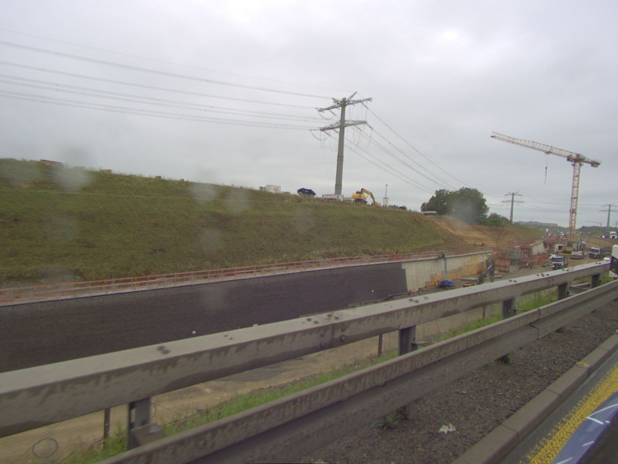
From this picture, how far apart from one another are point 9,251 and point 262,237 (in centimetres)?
3074

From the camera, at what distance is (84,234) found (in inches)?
1680

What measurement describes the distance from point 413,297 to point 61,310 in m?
50.7

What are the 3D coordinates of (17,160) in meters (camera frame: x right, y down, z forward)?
(-40.36, -9.54, 51.18)

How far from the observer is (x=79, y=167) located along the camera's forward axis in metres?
57.2

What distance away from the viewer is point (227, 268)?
44663mm

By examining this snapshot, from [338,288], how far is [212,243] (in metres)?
19.6

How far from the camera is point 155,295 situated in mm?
39115

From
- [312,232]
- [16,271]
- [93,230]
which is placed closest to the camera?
[16,271]

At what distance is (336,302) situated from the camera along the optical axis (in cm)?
5643

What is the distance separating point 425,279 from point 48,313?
202ft

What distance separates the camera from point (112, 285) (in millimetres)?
36315

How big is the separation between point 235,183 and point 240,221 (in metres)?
17.2

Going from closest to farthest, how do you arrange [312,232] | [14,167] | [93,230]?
[93,230]
[14,167]
[312,232]

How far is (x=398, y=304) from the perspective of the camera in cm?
5821

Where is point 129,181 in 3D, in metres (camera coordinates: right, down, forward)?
(-27.91, -7.59, 58.31)

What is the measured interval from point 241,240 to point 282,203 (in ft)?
57.0

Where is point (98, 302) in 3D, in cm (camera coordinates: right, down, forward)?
(-1998, 640, 3554)

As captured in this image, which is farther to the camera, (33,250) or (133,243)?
(133,243)

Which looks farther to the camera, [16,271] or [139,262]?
[139,262]

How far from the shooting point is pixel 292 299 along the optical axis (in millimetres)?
50940

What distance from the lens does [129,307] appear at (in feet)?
122
